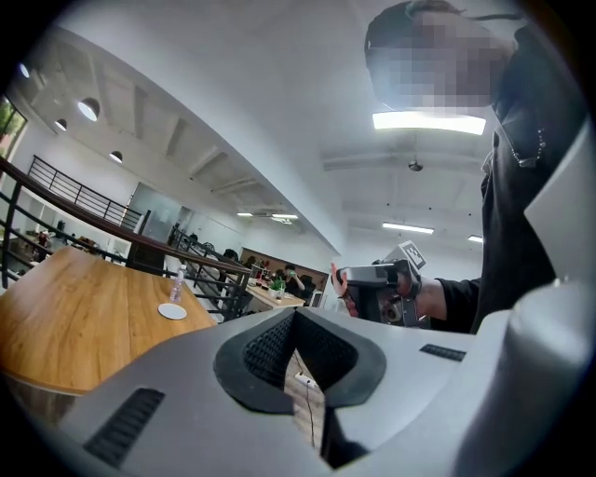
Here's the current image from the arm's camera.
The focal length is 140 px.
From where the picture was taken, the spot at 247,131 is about 127 centimetres away.
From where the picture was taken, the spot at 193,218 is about 546 centimetres away.
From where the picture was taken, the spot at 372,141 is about 180 centimetres away.
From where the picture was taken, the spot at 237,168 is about 375 centimetres away.
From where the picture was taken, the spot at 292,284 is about 254 centimetres away.
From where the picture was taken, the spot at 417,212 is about 268 centimetres away.
